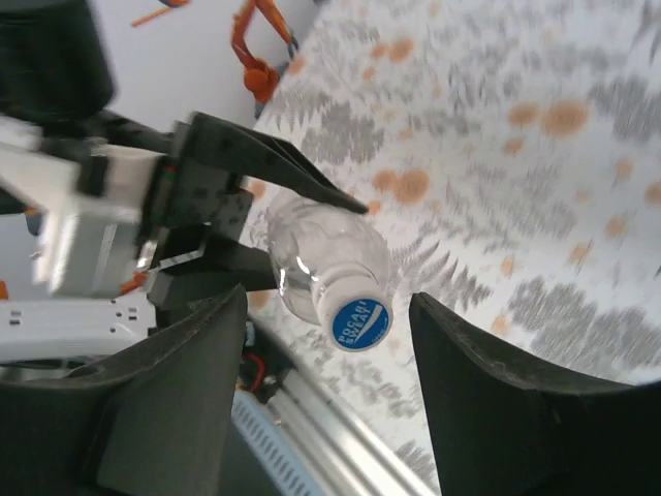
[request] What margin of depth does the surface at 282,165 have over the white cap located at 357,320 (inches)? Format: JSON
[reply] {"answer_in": 2.4}
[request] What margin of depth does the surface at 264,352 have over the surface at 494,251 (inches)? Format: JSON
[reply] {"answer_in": 5.1}
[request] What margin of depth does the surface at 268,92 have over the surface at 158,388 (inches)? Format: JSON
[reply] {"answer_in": 28.5}
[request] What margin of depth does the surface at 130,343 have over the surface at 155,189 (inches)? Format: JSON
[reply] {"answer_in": 8.8}
